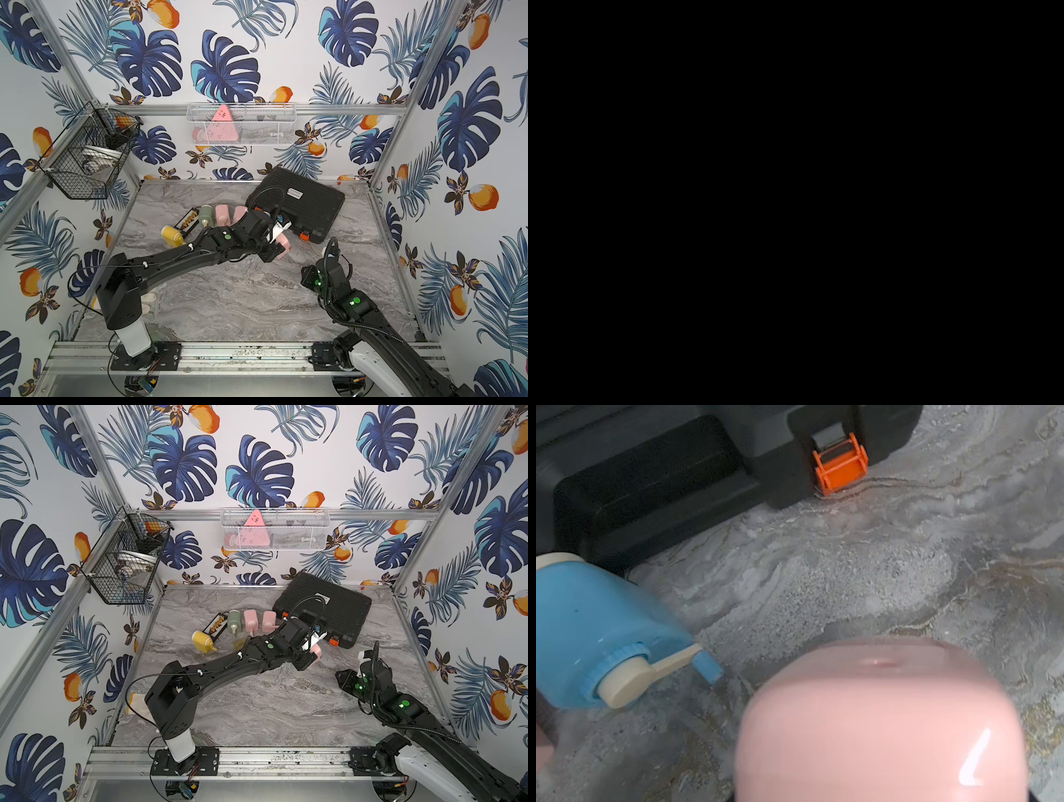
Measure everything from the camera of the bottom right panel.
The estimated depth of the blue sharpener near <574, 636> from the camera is 0.220 metres.
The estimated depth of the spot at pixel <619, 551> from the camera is 0.271 metres.
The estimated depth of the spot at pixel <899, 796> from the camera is 0.065 metres.
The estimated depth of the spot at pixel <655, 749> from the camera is 0.280 metres.
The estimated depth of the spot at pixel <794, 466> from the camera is 0.255 metres.
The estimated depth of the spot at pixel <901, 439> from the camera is 0.268 metres.
